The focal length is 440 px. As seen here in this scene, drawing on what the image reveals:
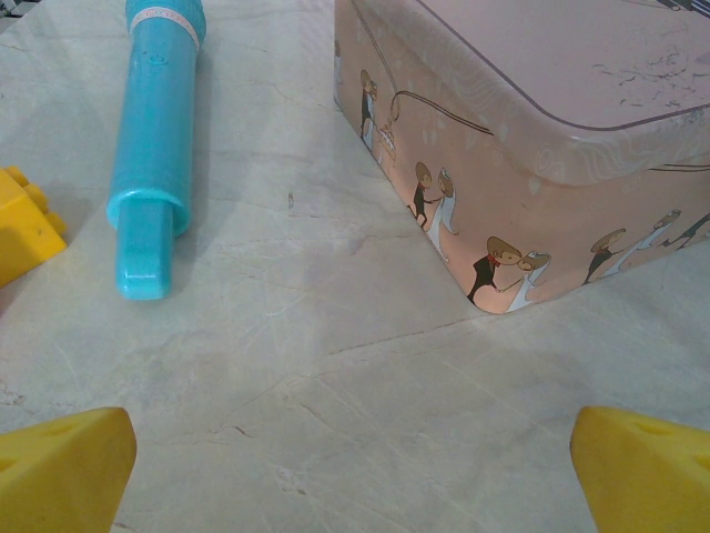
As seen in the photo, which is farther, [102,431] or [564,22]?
[564,22]

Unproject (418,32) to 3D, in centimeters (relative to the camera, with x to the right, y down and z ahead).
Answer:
(2.4, -8.1, 14.9)

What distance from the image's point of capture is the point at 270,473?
0.135m

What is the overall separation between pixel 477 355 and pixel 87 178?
0.199 metres

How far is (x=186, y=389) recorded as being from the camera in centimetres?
15.0

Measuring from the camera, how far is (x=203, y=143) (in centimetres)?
23.0

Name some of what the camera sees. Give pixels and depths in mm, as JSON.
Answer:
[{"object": "blue tube", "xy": [153, 144], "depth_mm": 182}]

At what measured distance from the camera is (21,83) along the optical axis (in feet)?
0.860

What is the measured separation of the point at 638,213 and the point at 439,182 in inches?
2.69

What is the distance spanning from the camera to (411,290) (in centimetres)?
17.8

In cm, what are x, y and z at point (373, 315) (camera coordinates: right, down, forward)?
(1.0, 1.9, 17.0)

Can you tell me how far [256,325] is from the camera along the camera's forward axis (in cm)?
16.6

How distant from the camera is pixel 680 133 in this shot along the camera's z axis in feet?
0.373

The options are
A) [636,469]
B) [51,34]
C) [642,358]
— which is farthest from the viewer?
[51,34]

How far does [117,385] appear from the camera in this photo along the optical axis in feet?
0.492

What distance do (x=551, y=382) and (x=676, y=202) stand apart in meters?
0.076

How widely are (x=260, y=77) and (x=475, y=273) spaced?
19.2cm

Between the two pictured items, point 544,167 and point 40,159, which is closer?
point 544,167
